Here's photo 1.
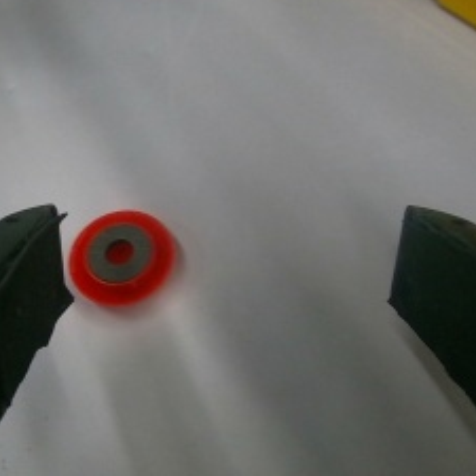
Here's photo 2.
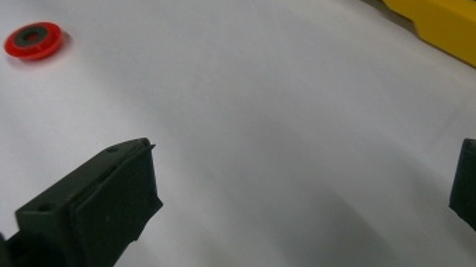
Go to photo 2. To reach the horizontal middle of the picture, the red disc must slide right.
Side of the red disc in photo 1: left.
